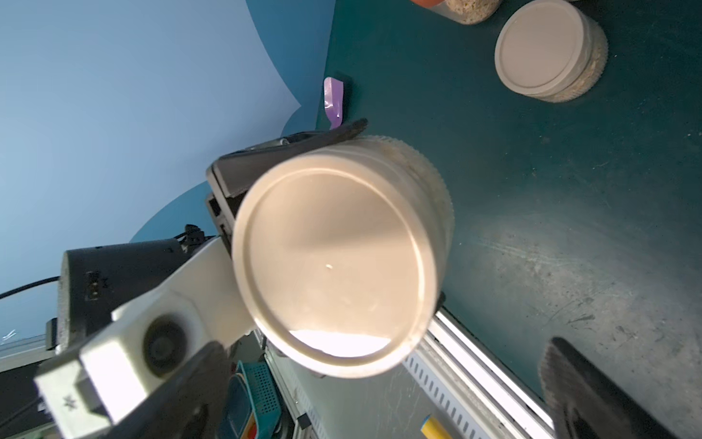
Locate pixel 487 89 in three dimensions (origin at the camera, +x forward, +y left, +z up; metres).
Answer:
(0.381, -0.173, 0.154)

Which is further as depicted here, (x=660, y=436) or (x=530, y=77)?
(x=530, y=77)

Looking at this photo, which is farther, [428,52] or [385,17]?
[385,17]

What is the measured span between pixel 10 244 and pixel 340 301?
790 mm

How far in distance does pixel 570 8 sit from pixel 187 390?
0.334 meters

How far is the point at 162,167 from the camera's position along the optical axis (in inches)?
26.76

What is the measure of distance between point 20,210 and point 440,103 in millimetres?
736

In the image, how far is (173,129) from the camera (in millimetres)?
648

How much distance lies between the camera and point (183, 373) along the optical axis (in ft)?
0.292

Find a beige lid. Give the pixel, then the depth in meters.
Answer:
[331, 266], 0.122 meters

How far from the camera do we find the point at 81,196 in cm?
64.2

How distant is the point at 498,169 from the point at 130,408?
0.384 meters

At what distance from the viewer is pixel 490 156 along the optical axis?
0.391 metres

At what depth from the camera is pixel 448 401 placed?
498 millimetres

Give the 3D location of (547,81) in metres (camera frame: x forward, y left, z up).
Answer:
(0.263, -0.175, 0.114)

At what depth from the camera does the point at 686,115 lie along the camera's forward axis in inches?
9.51

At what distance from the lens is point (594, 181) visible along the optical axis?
30.4 centimetres

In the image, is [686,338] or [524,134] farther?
[524,134]
